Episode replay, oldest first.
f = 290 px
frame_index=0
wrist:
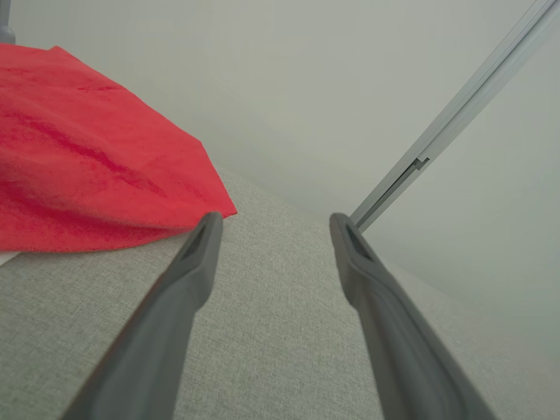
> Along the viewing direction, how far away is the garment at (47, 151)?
Close to 19 cm.
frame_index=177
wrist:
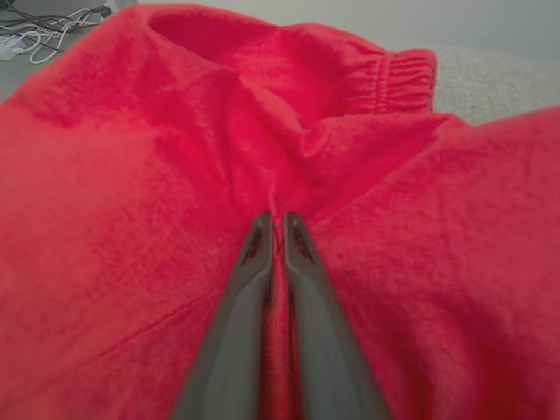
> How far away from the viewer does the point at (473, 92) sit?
About 15 cm.
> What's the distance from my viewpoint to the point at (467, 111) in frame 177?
Roughly 14 cm.
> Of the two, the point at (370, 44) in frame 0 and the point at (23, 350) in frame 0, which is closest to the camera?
The point at (23, 350) in frame 0 is in front.
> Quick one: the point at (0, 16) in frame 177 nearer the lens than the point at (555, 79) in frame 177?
no
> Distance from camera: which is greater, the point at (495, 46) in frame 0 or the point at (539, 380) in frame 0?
My answer is the point at (495, 46) in frame 0.
